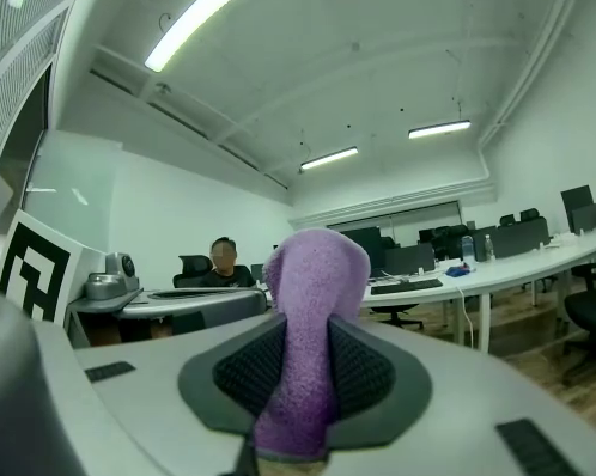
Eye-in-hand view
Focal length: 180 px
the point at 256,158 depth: 4.16 meters
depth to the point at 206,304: 0.11 meters
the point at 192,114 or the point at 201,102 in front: The point at 201,102
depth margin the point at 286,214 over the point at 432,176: 1.64 meters
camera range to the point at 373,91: 2.28 meters
